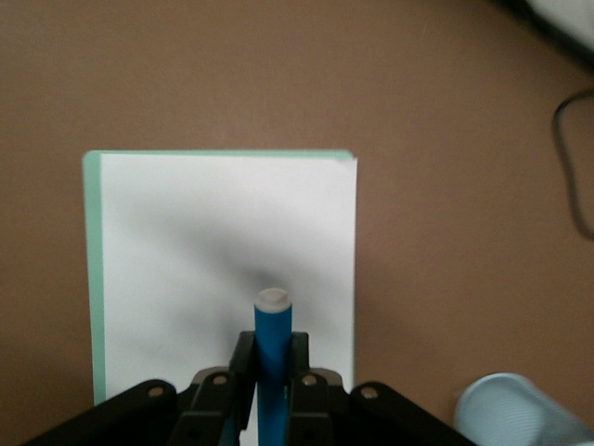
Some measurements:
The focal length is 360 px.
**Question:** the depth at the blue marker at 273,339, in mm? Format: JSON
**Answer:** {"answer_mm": 147}

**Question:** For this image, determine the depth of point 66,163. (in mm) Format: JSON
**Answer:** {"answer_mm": 288}

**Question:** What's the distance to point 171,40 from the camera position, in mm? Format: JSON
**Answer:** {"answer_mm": 289}

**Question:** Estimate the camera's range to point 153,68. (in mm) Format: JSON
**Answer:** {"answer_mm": 289}

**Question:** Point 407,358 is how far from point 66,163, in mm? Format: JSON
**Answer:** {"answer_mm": 334}

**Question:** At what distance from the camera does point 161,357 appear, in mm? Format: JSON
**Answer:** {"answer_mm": 302}

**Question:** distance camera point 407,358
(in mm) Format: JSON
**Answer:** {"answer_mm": 321}

